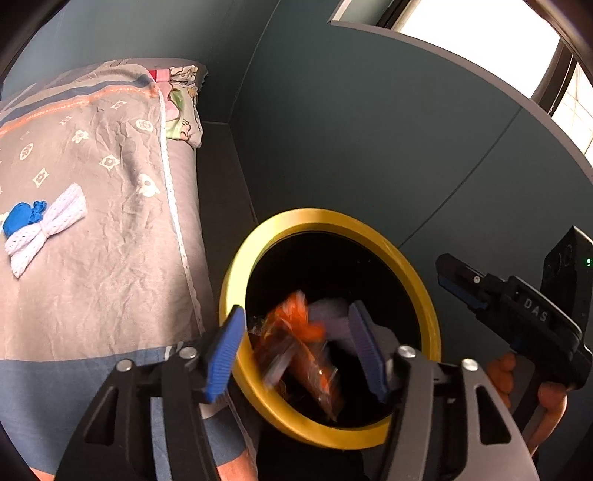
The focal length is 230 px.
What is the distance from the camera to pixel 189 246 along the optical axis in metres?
0.273

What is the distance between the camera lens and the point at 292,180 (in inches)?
28.94

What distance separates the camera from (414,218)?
0.377 meters

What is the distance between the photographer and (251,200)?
41.53 inches

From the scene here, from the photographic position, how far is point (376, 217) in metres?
0.454

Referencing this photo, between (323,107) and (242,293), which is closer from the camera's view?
(242,293)

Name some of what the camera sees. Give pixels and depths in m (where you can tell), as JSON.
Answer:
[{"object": "bed", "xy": [111, 259], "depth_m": 0.195}, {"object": "blurred orange snack wrapper", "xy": [297, 344]}, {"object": "yellow-rimmed bin", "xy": [237, 266], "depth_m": 0.186}]

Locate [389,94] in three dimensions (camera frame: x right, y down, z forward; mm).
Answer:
(200, -338, 373)

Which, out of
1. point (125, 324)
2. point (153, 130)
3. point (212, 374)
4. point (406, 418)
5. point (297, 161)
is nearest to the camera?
point (406, 418)

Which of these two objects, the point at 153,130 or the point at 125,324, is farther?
the point at 153,130

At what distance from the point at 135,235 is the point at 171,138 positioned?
25.8cm

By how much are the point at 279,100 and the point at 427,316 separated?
91.6cm

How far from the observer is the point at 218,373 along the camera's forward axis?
0.228ft

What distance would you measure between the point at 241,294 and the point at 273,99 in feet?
3.161

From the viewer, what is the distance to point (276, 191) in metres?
0.838

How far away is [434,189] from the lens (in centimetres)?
33.3

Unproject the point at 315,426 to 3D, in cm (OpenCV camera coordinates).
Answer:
(1.4, 12.9, 13.2)

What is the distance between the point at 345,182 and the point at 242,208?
0.606m
